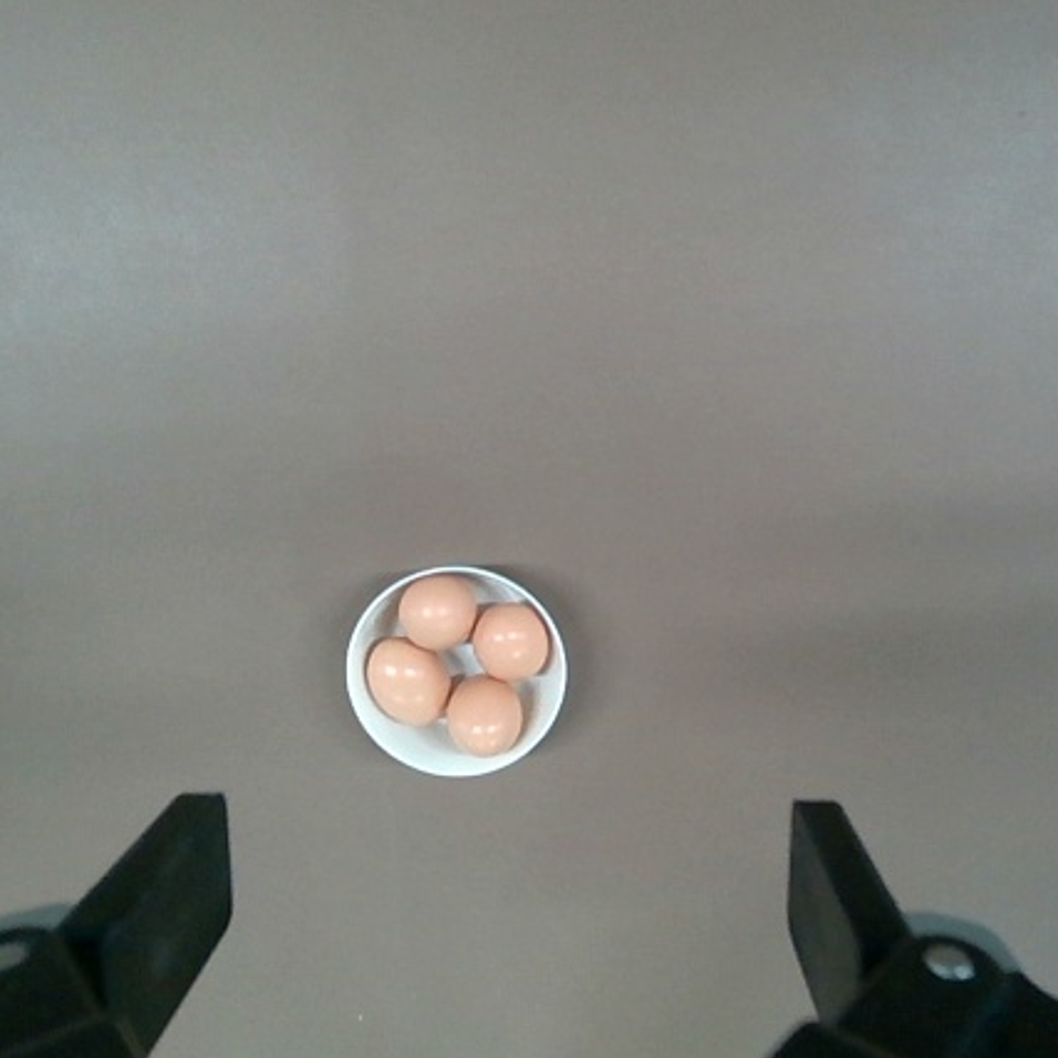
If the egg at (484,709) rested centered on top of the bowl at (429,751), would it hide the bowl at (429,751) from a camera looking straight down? no
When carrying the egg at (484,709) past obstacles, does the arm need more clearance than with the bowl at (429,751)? no
